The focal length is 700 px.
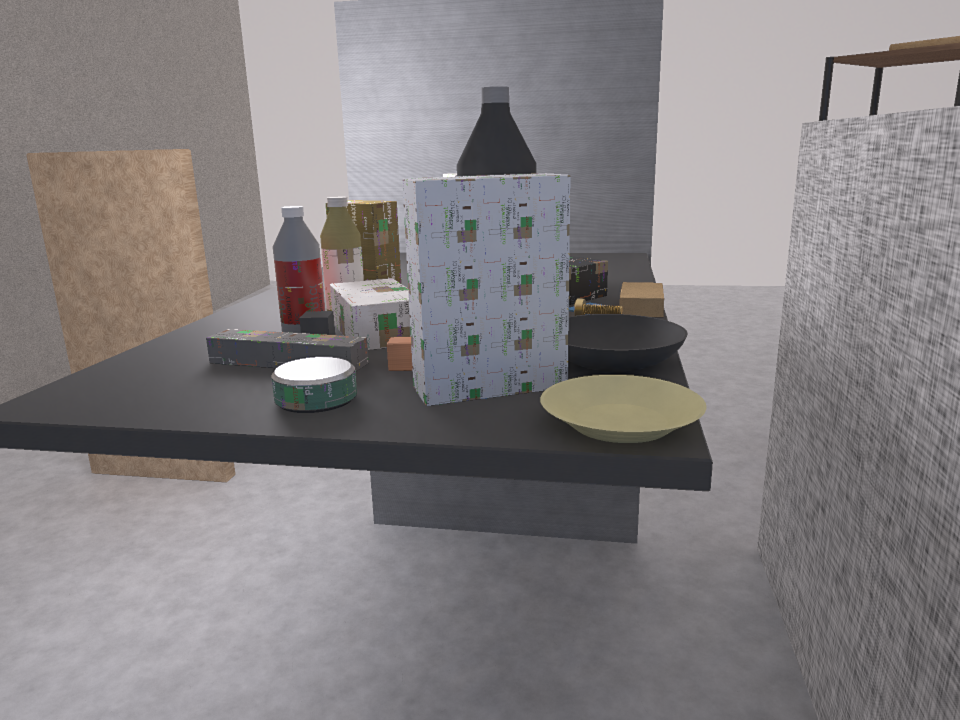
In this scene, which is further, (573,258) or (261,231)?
(261,231)

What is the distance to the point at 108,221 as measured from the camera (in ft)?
6.848

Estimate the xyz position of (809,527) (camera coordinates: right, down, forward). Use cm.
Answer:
(65.9, 33.5, 139.1)

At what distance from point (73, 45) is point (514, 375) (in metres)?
3.680

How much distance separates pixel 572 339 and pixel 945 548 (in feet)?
1.687

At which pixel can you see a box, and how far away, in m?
(642, 299), 1.040 m

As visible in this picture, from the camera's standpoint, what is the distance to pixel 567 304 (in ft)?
2.370

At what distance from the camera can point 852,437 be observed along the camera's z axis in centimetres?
116.6

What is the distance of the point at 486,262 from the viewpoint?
68.4 centimetres

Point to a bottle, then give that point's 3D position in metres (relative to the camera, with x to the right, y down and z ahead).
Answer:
(297, 270), at (-0.254, -0.124, 0.968)

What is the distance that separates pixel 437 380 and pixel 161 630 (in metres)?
1.268

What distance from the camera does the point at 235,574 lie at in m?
1.792

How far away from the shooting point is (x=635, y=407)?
679 mm

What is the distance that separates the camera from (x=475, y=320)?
697mm

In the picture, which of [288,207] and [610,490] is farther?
[610,490]

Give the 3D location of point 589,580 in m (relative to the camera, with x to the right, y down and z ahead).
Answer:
(0.272, 0.549, 1.732)

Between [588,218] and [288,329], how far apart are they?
89.9 cm

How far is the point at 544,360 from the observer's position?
732 mm

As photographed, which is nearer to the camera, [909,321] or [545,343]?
[545,343]
